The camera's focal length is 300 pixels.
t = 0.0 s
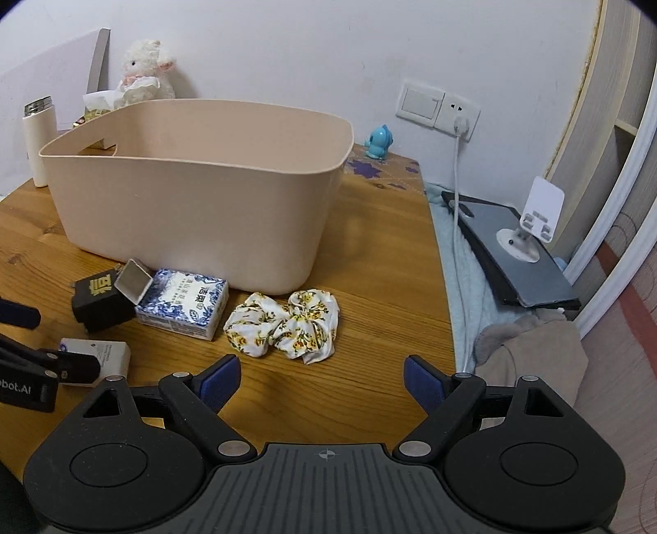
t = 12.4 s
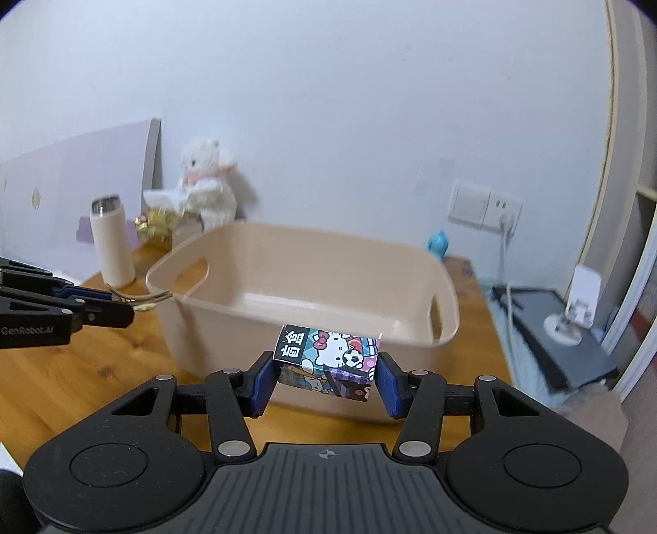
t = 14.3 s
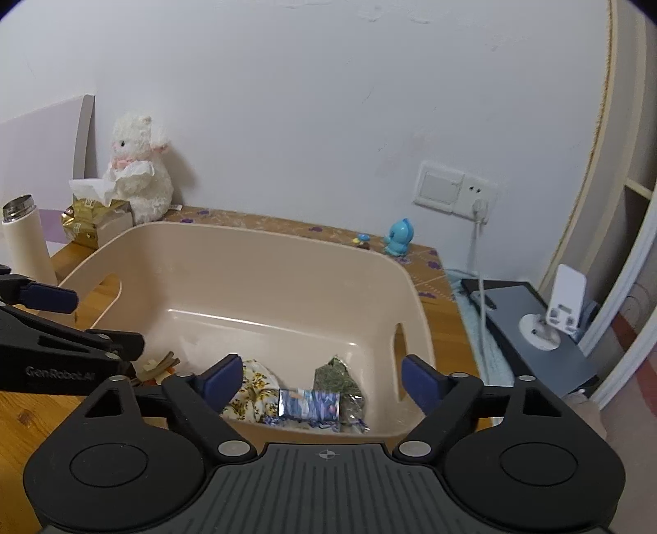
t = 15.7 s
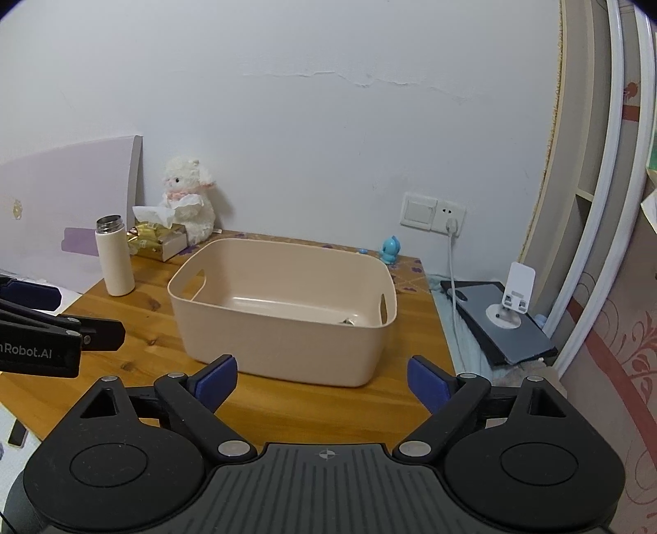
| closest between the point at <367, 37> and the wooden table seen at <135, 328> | the wooden table seen at <135, 328> |
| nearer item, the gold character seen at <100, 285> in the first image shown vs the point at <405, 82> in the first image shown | the gold character seen at <100, 285> in the first image shown |
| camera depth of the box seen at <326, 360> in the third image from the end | 131 mm |
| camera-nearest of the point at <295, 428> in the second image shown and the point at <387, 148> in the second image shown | the point at <295, 428> in the second image shown |
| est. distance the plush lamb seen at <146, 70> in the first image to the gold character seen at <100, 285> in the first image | 587 mm |
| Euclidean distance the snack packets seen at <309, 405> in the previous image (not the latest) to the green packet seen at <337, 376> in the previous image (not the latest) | 56 mm |
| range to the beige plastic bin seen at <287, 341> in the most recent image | 356 mm |
